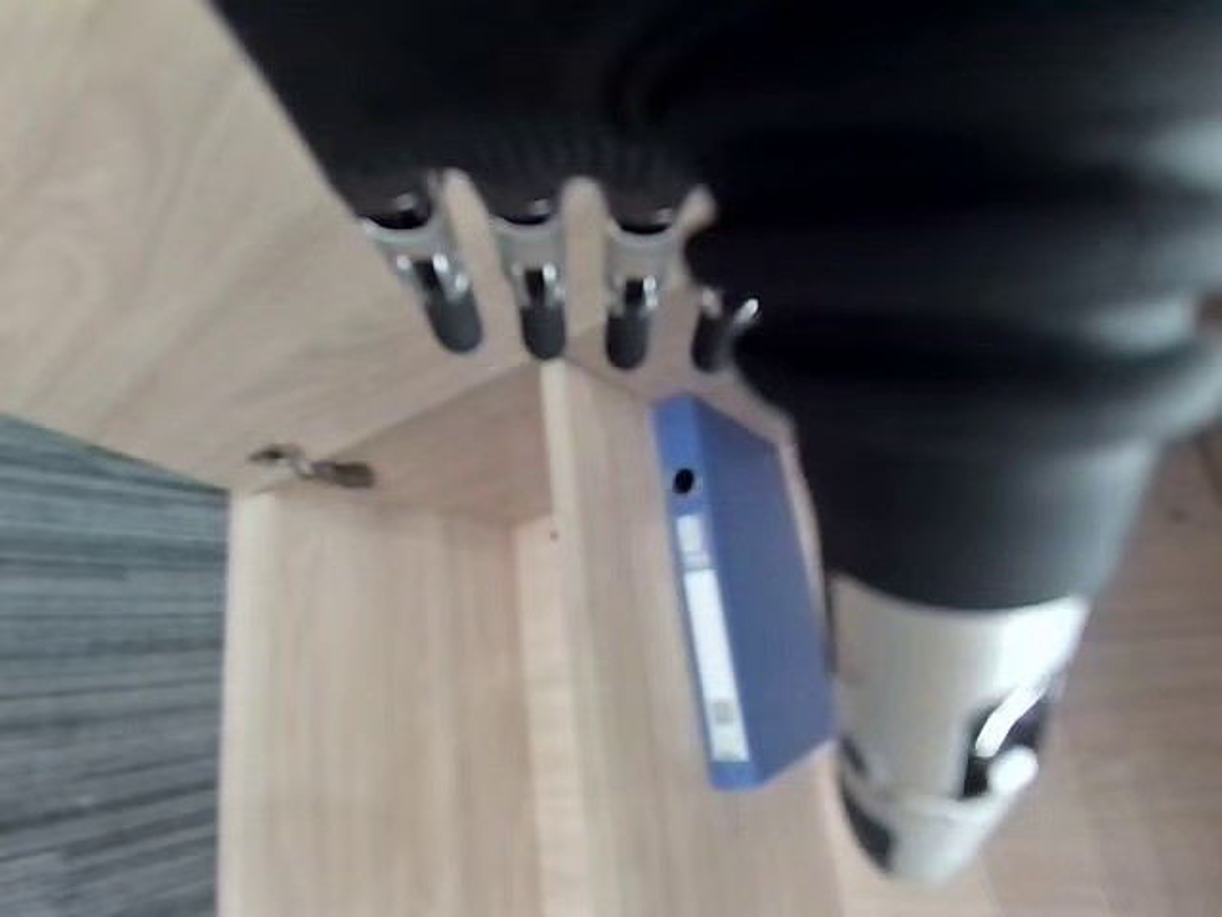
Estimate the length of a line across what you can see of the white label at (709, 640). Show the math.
Real size ≈ 13.9 cm
Endpoints: (697, 569), (731, 759)
Size in pixels = √((731 − 697)² + (759 − 569)²) = 193 px
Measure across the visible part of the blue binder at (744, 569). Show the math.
Real size ≈ 29.2 cm
Endpoints: (720, 415), (776, 772)
Size in pixels = √((776 − 720)² + (772 − 415)²) = 361 px
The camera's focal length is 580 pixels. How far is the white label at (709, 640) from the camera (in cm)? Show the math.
Depth = focal length × real size ÷ size in pixels = 580 × 13.9 ÷ 193 = 41.8 cm
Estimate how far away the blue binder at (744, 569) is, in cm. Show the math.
Depth = focal length × real size ÷ size in pixels = 580 × 29.2 ÷ 361 = 46.9 cm
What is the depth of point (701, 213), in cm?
24.8
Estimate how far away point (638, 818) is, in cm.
35.2
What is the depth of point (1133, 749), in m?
0.467
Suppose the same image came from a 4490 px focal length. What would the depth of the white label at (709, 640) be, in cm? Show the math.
Depth = focal length × real size ÷ size in pixels = 4490 × 13.9 ÷ 193 = 323.4 cm
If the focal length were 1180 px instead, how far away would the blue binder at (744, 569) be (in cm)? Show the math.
Depth = focal length × real size ÷ size in pixels = 1180 × 29.2 ÷ 361 = 95.4 cm
